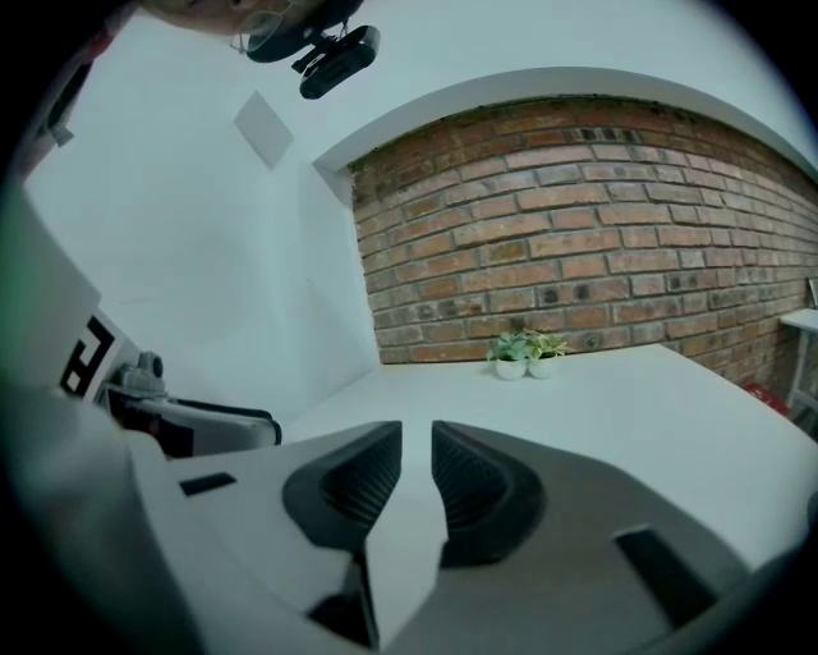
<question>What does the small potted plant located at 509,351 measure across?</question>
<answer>Just about 7.1 centimetres.</answer>
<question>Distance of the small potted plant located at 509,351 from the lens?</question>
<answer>About 34.6 centimetres.</answer>
